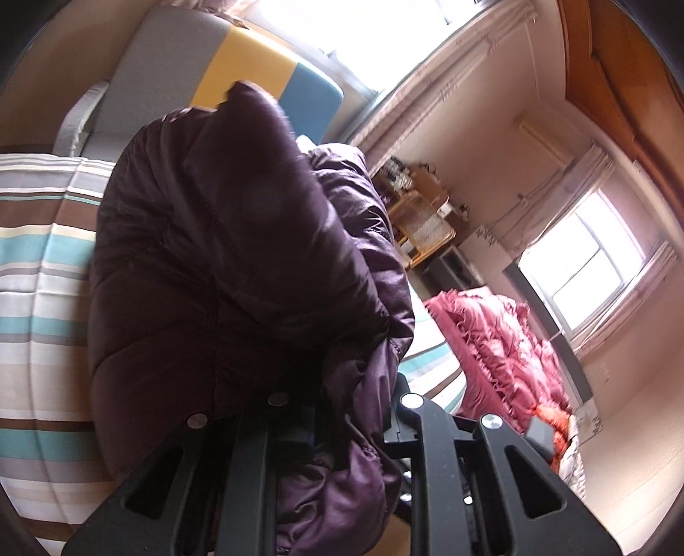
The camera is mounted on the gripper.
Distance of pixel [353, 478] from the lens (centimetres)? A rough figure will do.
6 cm
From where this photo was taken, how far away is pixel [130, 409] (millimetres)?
84 mm
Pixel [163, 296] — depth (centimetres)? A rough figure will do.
12 cm
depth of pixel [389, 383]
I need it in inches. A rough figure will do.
4 in
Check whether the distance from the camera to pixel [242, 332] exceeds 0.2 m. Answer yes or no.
no
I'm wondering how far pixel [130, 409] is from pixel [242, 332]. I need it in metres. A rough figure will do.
0.07 m
